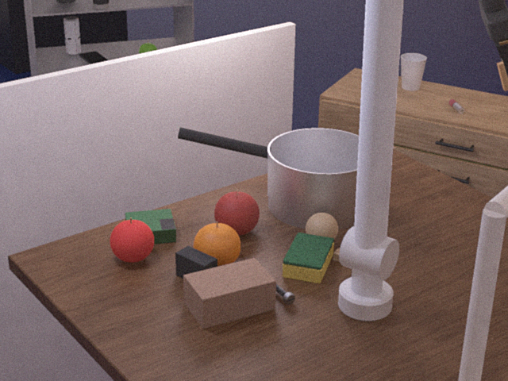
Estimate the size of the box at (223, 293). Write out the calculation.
Real span ≈ 14.5 cm
Edges: (185, 303), (275, 281)
Apparent span = sqrt((275 - 185)^2 + (303 - 281)^2) = 93 px
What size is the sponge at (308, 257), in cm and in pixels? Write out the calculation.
Real span ≈ 7.3 cm
Edges: (286, 253), (329, 261)
Apparent span = sqrt((329 - 286)^2 + (261 - 253)^2) = 44 px
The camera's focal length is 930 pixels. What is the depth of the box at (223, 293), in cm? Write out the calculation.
Depth = focal length * real span / apparent span = 930 * 14.5 / 93 = 145.0 cm
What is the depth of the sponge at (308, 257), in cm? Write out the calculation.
Depth = focal length * real span / apparent span = 930 * 7.3 / 44 = 154.3 cm
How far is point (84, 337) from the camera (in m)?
1.39
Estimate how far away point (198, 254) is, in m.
1.51
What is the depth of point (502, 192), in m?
1.10
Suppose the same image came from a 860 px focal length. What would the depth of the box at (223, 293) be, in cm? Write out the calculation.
Depth = focal length * real span / apparent span = 860 * 14.5 / 93 = 134.1 cm
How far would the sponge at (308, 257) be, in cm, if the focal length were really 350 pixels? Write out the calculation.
Depth = focal length * real span / apparent span = 350 * 7.3 / 44 = 58.1 cm
